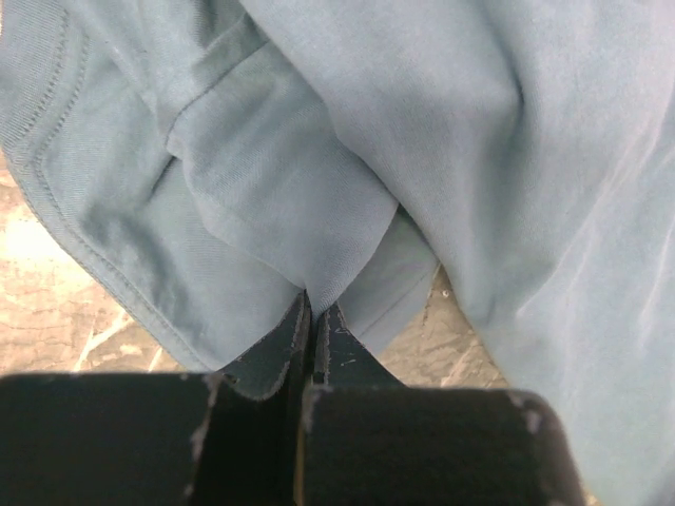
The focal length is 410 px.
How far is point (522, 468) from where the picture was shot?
0.029 m

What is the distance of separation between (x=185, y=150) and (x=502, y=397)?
13.9cm

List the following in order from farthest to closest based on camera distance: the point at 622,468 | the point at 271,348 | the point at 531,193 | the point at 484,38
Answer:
the point at 622,468, the point at 531,193, the point at 484,38, the point at 271,348

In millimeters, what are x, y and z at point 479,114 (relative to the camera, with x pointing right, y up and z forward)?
(50, 50, 144)

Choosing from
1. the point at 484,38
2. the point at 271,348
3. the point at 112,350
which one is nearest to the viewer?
the point at 271,348

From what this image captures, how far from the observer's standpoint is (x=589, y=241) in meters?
0.205

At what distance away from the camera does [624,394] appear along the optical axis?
265mm

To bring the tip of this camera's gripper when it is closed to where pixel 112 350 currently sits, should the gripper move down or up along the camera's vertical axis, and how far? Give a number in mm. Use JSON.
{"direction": "down", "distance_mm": 26}

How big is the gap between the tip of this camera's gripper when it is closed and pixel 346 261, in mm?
18

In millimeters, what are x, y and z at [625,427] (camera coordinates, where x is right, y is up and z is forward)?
(197, -117, 277)

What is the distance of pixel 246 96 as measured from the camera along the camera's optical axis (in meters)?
0.145

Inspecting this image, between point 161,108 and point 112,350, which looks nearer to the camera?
point 161,108

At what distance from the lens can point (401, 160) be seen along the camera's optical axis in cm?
14.8

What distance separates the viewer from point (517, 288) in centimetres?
18.9

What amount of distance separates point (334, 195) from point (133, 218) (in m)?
0.081

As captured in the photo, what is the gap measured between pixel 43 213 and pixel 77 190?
16 mm

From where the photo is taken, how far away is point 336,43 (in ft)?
0.421

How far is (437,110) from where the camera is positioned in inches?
5.54

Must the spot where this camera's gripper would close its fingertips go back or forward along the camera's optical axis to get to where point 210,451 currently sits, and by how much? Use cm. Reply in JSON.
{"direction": "back", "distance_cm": 11.3}

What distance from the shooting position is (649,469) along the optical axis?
29.7 cm

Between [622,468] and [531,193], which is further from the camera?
[622,468]

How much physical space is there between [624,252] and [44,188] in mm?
273

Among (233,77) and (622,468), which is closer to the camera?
(233,77)

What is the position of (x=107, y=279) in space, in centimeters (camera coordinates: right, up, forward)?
(-9.2, -1.0, 16.5)

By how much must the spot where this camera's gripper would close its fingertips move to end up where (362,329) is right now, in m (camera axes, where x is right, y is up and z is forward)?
(0.018, -0.017, 0.047)

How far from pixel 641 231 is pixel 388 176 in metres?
0.156

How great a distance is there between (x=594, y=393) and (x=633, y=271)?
86 millimetres
